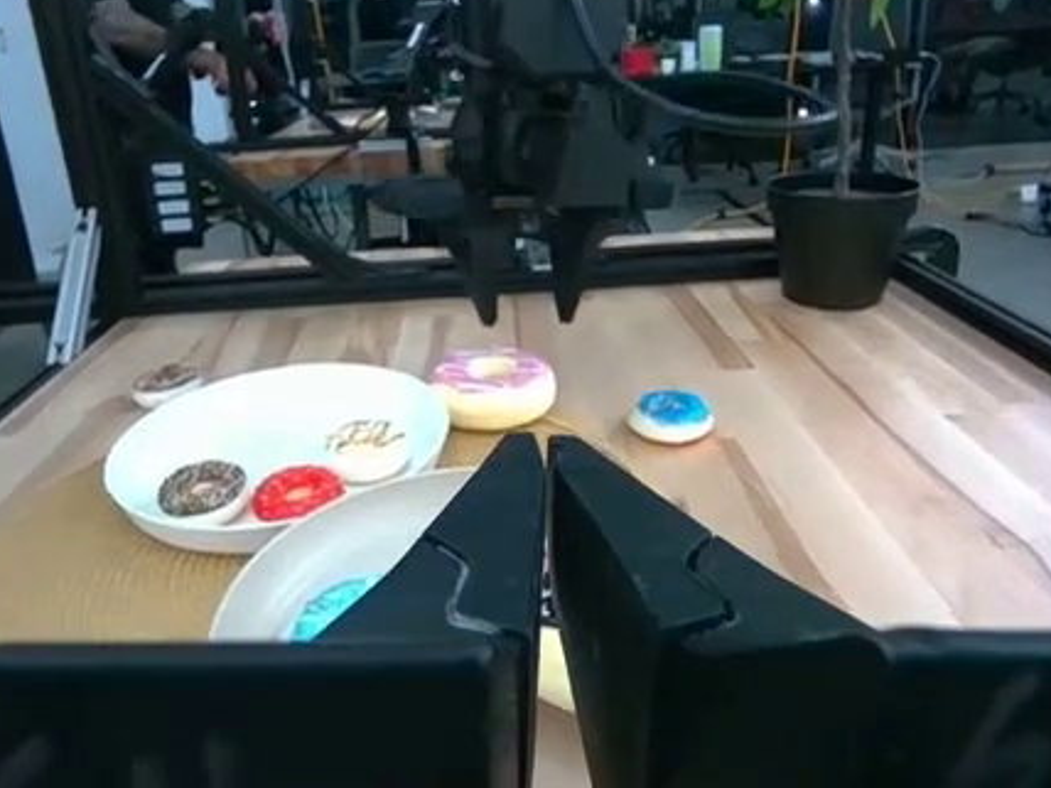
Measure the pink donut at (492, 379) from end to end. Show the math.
Real span: about 7.4 cm
Endpoints: (442, 393), (557, 384)
Apparent span = sqrt((557 - 442)^2 + (393 - 384)^2) = 115 px
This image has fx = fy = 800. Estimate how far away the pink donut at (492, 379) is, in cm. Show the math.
Depth = focal length * real span / apparent span = 800 * 7.4 / 115 = 51.5 cm
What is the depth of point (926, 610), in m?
0.33
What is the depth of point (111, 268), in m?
0.74
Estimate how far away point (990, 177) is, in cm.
440.9
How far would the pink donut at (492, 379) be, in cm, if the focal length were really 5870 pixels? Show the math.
Depth = focal length * real span / apparent span = 5870 * 7.4 / 115 = 377.7 cm
